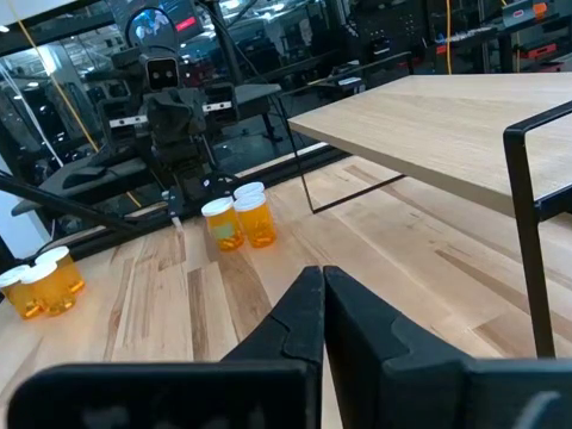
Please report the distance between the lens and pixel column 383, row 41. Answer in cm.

~229.7 cm

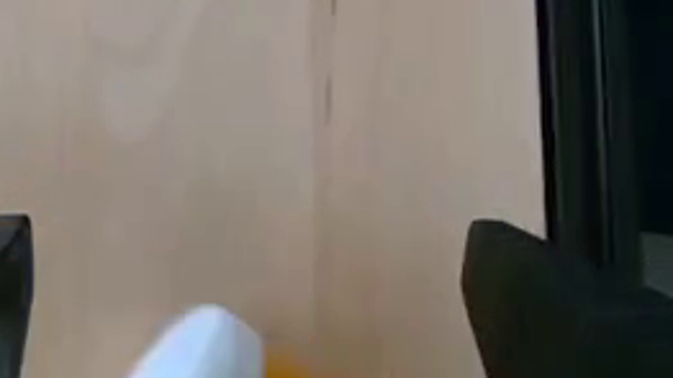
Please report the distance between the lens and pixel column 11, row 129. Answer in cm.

~16.1 cm

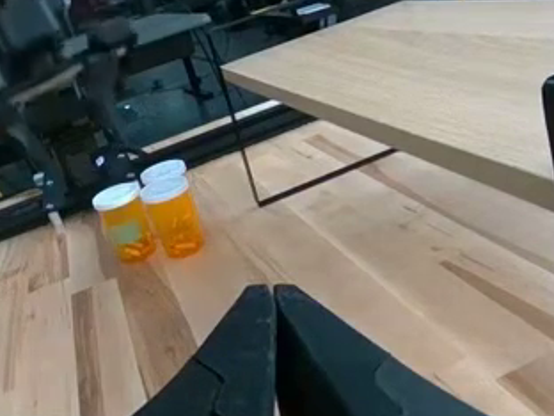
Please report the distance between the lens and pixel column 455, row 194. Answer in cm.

~49.7 cm

